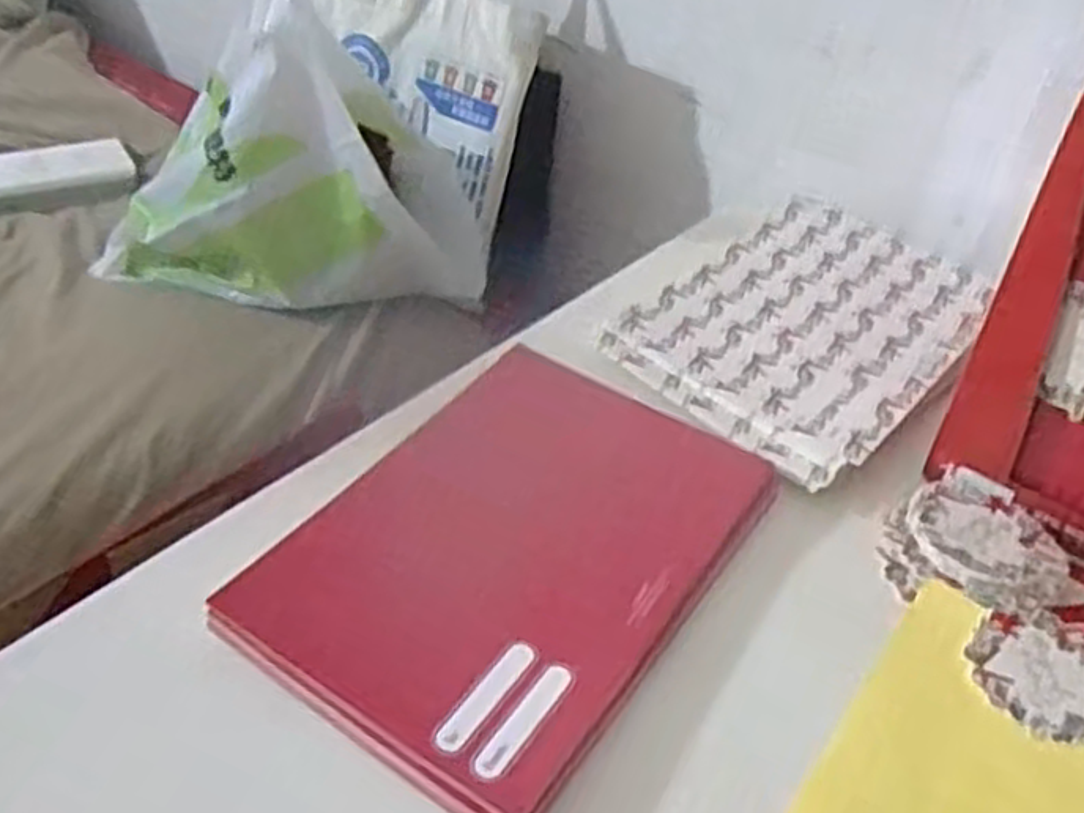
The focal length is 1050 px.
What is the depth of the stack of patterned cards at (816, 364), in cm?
71.2
